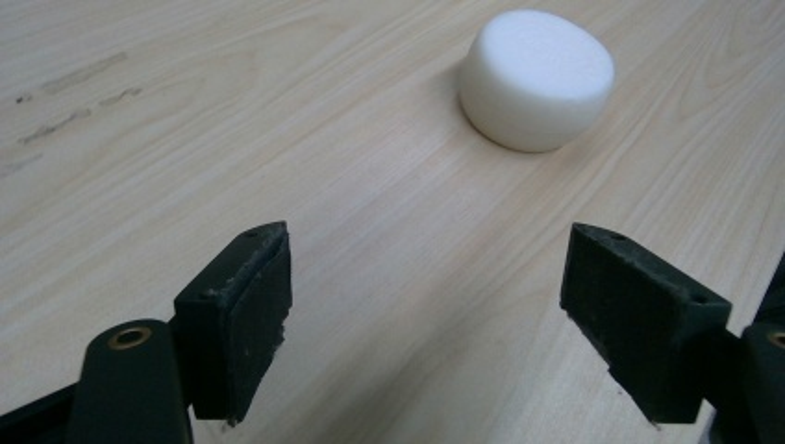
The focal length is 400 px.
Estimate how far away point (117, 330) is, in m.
0.07
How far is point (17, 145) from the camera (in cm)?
16.7
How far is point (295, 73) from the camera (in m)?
0.20
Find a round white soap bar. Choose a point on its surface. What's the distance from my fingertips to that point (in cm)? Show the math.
Where the fingertips would meet: pixel (426, 248), depth ≈ 11.4 cm
Round white soap bar: pixel (535, 80), depth ≈ 16.6 cm
Ahead = object depth - fingertip depth = 16.6 - 11.4 = 5.2 cm
Right of the fingertips ≈ 5.0 cm
Down from the fingertips ≈ -6.6 cm
Total distance = √(ahead² + right² + down²) = √(5.2² + 5.0² + (-6.6)²) = 9.8 cm
